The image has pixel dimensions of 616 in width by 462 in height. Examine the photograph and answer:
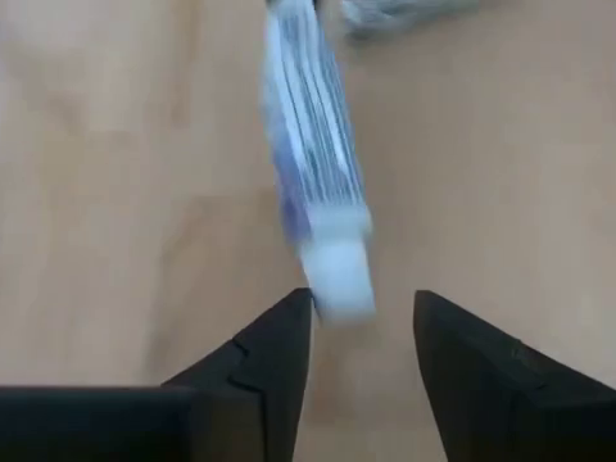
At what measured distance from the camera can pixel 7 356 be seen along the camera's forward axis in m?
0.146

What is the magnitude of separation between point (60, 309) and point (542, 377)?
151mm

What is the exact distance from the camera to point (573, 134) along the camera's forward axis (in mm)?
142

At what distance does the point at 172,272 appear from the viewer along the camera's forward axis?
148 mm

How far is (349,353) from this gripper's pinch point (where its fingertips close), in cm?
2.6

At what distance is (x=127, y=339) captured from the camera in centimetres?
14.1

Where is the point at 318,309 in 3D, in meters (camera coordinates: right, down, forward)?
(0.003, 0.021, 0.109)

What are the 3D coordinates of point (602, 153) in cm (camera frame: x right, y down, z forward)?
(10.1, -2.7, 13.7)

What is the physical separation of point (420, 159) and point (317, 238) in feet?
0.215

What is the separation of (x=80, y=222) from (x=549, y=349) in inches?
6.60

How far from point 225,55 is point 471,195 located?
0.399ft

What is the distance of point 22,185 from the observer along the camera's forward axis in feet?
0.579

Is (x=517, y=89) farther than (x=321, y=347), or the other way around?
(x=517, y=89)

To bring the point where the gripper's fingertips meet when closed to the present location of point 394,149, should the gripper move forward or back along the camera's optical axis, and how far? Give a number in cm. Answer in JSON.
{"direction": "forward", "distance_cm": 4.4}

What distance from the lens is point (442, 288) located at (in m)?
0.129

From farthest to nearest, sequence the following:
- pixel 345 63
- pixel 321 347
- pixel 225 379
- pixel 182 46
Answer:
pixel 182 46 > pixel 345 63 > pixel 321 347 > pixel 225 379

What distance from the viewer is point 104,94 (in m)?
0.190

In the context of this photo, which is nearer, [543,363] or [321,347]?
[543,363]

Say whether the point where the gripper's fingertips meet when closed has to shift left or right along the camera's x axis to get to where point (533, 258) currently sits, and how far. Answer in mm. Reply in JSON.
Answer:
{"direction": "right", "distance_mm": 54}

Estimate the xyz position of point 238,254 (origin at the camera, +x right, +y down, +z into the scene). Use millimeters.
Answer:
(-24, 8, 146)

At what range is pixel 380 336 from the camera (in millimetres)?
126

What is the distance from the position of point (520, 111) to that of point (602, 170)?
0.035 m

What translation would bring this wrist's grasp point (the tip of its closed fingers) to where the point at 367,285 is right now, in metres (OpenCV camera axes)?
(-0.001, -0.005, -0.001)

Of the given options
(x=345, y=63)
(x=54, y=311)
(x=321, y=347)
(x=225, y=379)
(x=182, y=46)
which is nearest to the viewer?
(x=225, y=379)

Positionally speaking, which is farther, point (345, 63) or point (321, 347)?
point (345, 63)

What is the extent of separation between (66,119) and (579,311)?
0.210 meters

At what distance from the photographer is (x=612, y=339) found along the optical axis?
114mm
